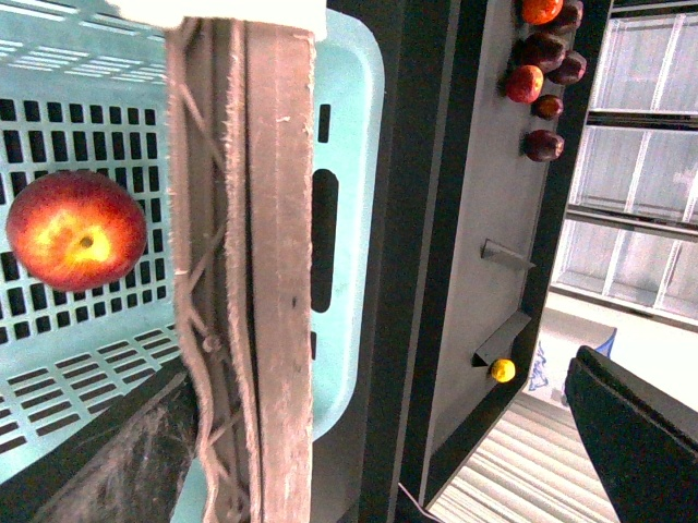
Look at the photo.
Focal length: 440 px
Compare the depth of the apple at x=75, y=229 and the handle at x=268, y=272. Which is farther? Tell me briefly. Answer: The apple lies farther out.
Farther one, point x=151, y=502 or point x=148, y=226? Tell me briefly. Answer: My answer is point x=148, y=226.
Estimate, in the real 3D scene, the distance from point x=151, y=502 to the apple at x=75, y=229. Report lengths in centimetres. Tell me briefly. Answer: Around 23.0 cm, point to point.
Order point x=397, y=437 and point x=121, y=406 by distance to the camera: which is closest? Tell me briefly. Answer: Point x=121, y=406 is nearer the lens.
